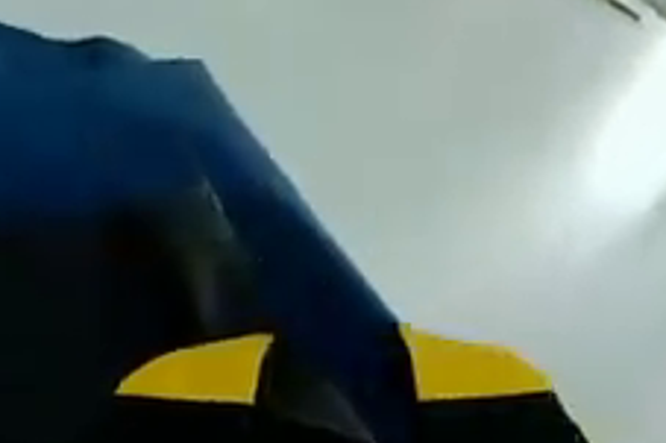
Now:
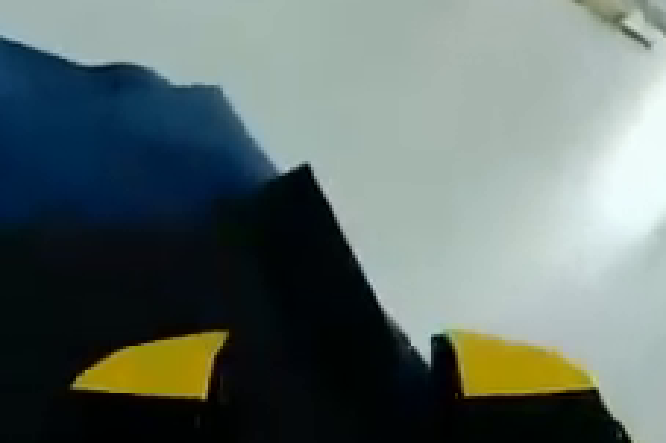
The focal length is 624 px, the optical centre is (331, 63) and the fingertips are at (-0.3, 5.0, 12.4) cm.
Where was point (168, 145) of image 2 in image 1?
[151, 120]
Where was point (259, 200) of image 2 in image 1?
[247, 181]
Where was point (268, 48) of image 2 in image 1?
[254, 18]
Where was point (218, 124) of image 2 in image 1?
[202, 99]
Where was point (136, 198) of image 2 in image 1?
[115, 179]
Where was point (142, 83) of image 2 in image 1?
[120, 57]
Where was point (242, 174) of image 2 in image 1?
[228, 152]
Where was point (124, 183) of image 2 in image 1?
[102, 164]
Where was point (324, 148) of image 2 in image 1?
[312, 121]
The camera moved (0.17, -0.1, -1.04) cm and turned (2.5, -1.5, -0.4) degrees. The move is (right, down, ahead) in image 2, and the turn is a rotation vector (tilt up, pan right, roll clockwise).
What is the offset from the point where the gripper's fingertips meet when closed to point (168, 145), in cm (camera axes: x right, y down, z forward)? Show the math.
In image 1: (151, 120)
Lens distortion: small
Corrected for the turn = (151, 120) rotated by (-2.5, 1.5, 0.4) degrees = (167, 146)
Disparity in x = 167 − 168 = -1 px, too small to triangulate
Depth ≈ 18.3 cm
Right of the camera ≈ -4.9 cm
Down from the camera ≈ 2.5 cm
From the fingertips = (right, down, depth) − fingertips = (-4.9, 2.5, 18.3) − (-0.3, 5.0, 12.4) = (-4.6, -2.5, 5.9) cm
Between the fingers? no
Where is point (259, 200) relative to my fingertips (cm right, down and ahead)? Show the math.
In image 1: (247, 181)
Lens distortion: small
Corrected for the turn = (247, 181) rotated by (-2.5, 1.5, 0.4) degrees = (262, 208)
Disparity in y = 208 − 200 = 8 px, too small to triangulate
Depth ≈ 17.2 cm
Right of the camera = (x − centre x) × depth ÷ focal length = (259 − 331) × 17.2 ÷ 624 = -2.0 cm
Down from the camera = (y − centre y) × depth ÷ focal length = (200 − 63) × 17.2 ÷ 624 = 3.8 cm
From the fingertips = (right, down, depth) − fingertips = (-2.0, 3.8, 17.2) − (-0.3, 5.0, 12.4) = (-1.7, -1.2, 4.8) cm
Between the fingers? no
